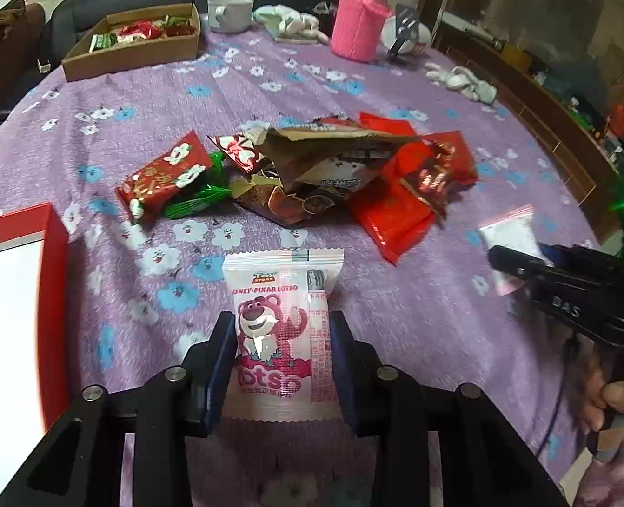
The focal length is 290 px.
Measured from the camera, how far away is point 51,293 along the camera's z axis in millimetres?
98

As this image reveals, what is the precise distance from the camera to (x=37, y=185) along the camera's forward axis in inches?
5.75

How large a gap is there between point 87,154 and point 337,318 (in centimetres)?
23.4

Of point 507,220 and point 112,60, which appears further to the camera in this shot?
point 112,60

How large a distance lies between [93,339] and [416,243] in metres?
0.210

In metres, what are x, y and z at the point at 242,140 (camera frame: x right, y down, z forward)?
(-0.048, -0.081, 0.189)

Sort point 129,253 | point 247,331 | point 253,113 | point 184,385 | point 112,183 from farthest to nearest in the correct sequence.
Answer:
1. point 253,113
2. point 112,183
3. point 129,253
4. point 247,331
5. point 184,385

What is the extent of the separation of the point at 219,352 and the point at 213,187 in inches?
4.22

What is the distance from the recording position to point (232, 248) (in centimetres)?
16.5

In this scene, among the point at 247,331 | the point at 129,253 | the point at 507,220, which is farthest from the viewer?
the point at 507,220

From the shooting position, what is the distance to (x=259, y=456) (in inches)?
4.19

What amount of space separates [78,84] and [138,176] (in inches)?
10.48

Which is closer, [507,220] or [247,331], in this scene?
[247,331]

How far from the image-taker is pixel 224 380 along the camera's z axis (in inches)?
3.21

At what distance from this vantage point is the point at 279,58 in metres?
0.326

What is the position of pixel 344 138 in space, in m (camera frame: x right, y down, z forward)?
(0.017, -0.055, 0.131)

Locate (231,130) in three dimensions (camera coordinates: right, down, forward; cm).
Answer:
(-6.8, -10.7, 22.6)

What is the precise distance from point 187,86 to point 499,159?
402 mm

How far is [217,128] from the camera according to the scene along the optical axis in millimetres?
224

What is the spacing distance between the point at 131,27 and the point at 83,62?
191 millimetres

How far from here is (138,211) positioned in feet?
0.468

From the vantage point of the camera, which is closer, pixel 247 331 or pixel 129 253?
pixel 247 331

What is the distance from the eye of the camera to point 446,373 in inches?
5.81
